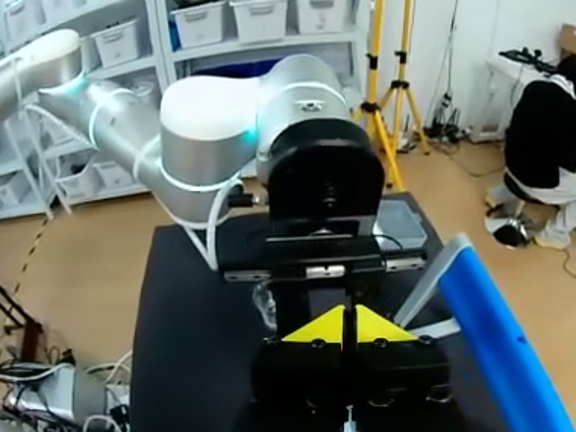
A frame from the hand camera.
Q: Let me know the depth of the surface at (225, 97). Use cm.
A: 30 cm
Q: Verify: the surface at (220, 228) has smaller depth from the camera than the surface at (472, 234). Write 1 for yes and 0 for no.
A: 1
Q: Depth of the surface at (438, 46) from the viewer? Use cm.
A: 201 cm
